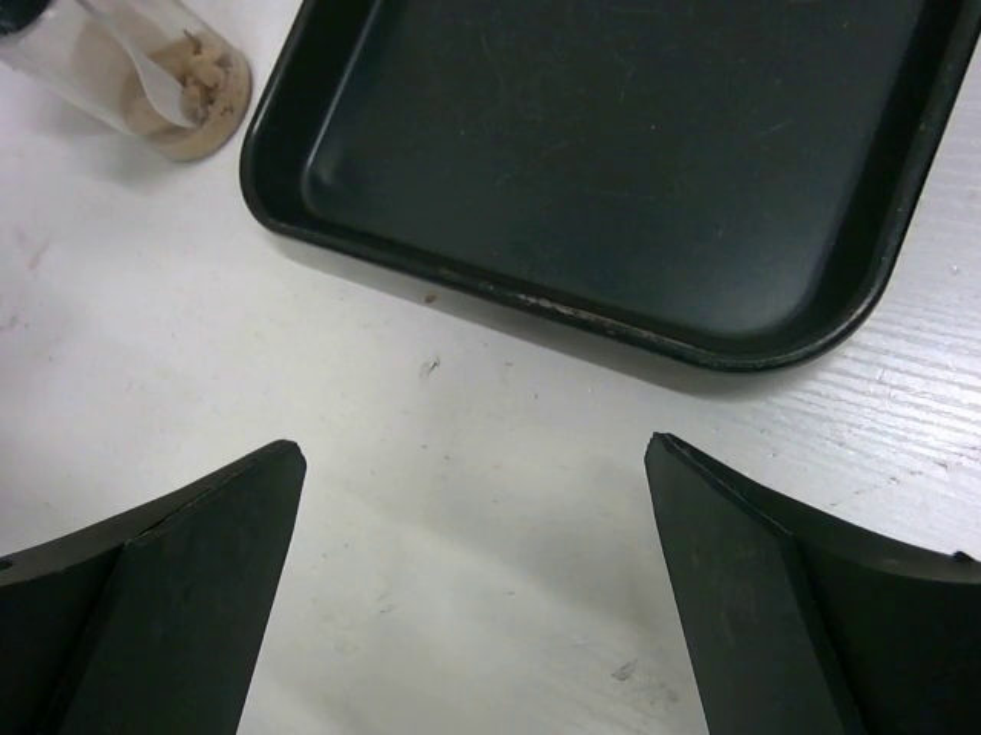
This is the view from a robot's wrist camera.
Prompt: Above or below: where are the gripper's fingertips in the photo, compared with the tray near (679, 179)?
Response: below

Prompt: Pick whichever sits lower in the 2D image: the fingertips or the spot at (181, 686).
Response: the spot at (181, 686)

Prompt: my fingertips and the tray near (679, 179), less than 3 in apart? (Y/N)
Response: N

